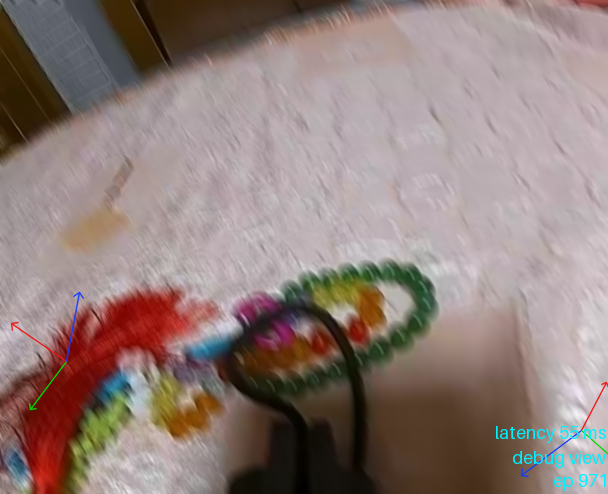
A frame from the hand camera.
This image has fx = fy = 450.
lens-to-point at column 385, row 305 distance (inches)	5.8
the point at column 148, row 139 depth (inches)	14.7
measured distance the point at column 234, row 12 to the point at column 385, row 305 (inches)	37.9
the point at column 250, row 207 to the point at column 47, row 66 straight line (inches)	47.9
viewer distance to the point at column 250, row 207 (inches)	8.9
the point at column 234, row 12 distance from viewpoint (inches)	35.9
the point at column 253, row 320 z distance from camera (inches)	6.0
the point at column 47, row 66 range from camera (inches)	42.1
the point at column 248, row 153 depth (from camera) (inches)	10.8
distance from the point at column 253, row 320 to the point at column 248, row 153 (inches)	5.8
